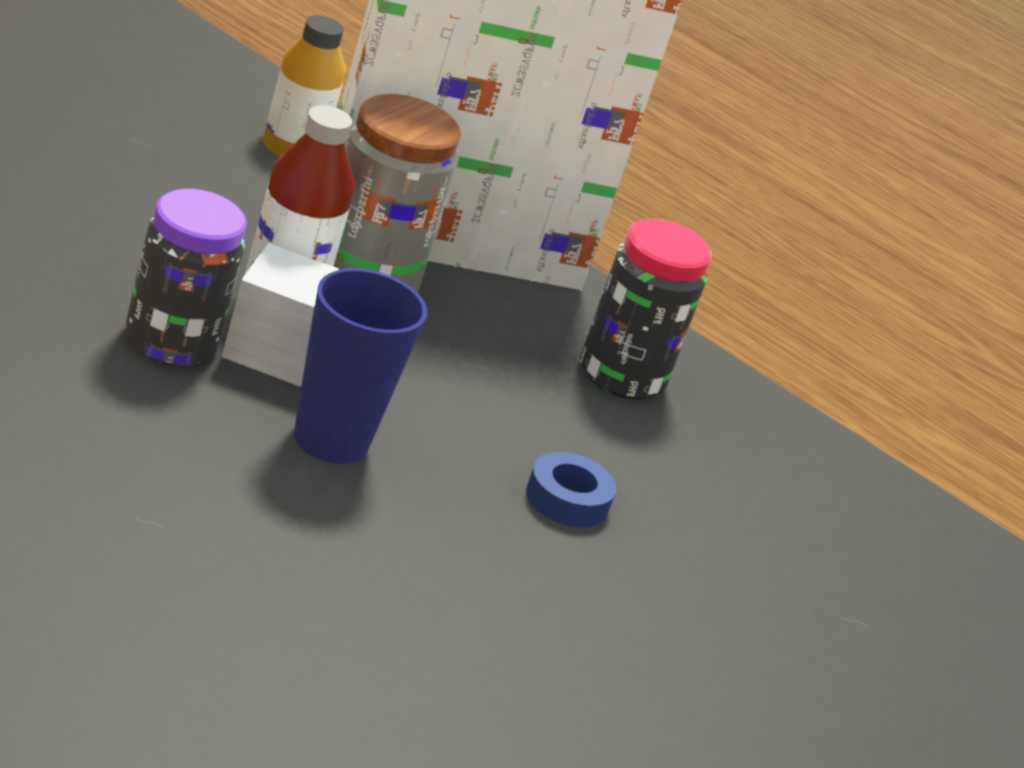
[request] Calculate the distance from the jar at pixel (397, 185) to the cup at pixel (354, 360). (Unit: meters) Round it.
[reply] 0.2 meters
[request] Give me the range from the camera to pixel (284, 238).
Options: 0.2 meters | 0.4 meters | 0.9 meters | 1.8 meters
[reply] 1.8 meters
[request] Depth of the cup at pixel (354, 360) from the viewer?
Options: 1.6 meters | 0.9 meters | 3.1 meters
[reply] 1.6 meters
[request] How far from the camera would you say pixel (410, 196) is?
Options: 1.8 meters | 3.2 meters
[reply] 1.8 meters
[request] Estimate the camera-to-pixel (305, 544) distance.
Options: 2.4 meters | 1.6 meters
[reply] 1.6 meters
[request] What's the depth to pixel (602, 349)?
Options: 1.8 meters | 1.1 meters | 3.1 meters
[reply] 1.8 meters
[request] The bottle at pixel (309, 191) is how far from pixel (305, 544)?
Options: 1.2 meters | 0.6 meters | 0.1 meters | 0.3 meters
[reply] 0.3 meters
